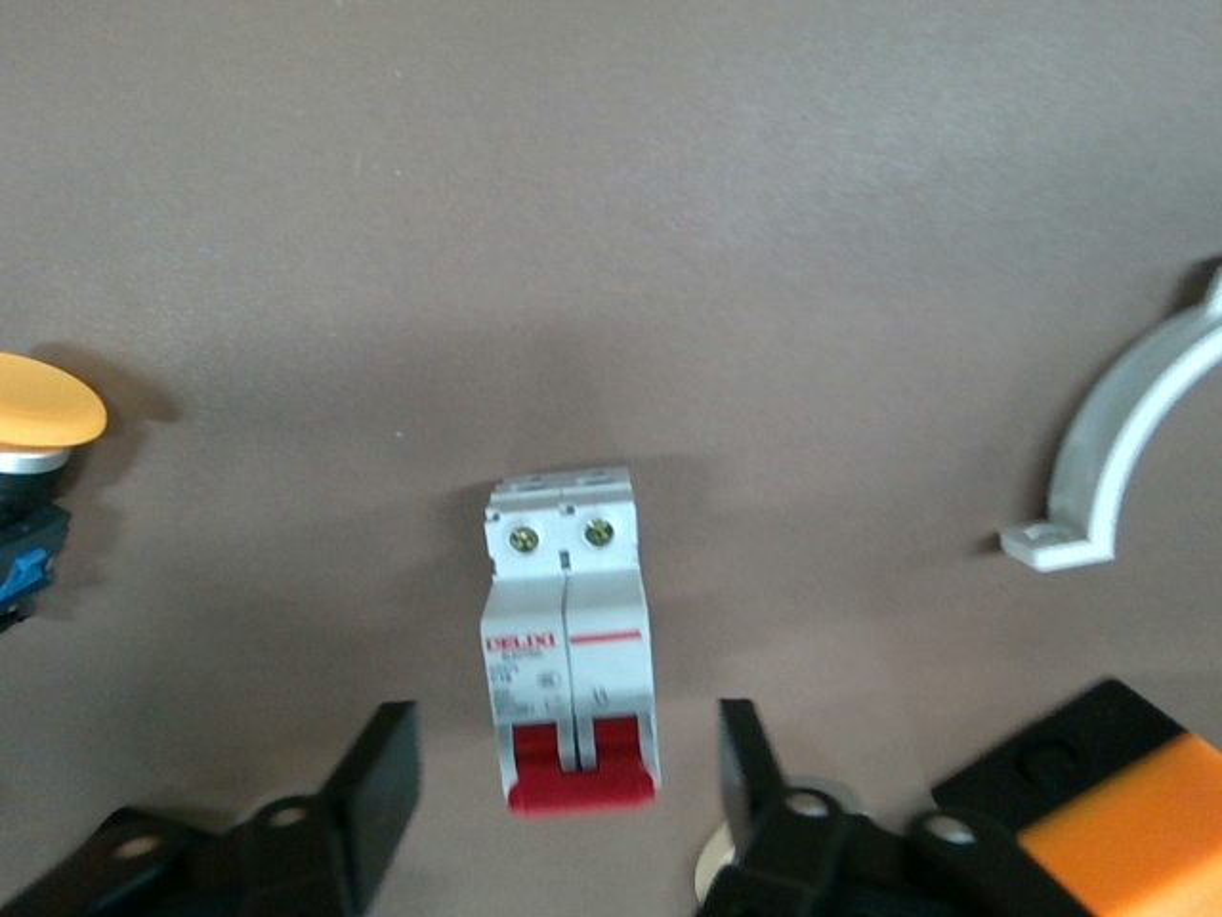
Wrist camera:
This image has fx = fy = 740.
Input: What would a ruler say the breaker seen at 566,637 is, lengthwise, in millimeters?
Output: About 87 millimeters.
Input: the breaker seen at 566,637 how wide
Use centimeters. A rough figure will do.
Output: About 4 centimeters.
